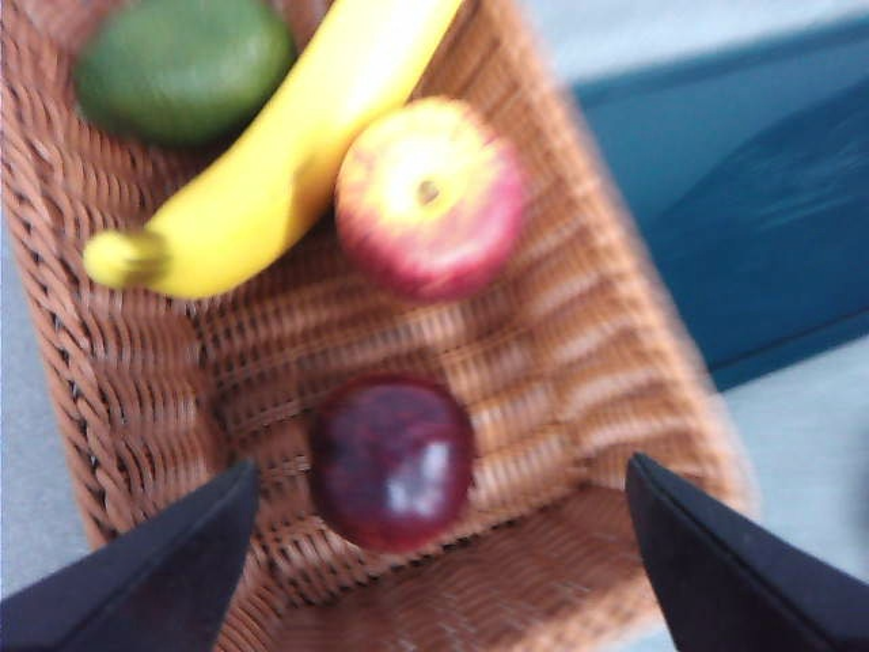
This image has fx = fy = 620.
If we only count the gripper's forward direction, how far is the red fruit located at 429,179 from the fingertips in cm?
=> 11.4 centimeters
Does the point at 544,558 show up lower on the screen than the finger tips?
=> yes
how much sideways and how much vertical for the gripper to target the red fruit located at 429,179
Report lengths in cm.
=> 0.6 centimeters to the left, 4.4 centimeters up
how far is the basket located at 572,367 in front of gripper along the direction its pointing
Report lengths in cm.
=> 12.5 centimeters
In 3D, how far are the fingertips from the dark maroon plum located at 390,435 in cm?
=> 7.1 centimeters
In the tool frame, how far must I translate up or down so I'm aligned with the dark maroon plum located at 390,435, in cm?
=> 2.8 centimeters down
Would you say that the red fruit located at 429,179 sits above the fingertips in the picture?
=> yes
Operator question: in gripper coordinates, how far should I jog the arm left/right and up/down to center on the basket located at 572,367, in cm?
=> 5.1 centimeters to the right, 3.3 centimeters down
